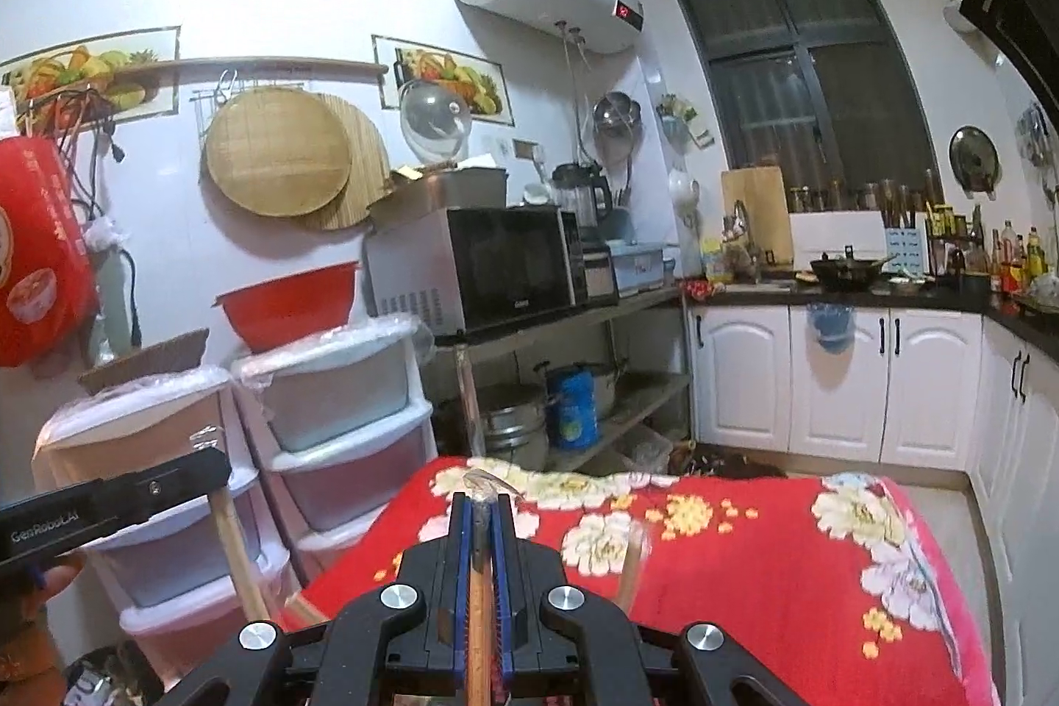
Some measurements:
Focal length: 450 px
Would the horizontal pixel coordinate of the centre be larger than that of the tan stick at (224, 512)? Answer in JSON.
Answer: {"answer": "yes"}
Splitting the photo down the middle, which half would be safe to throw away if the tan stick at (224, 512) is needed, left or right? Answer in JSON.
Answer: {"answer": "right"}
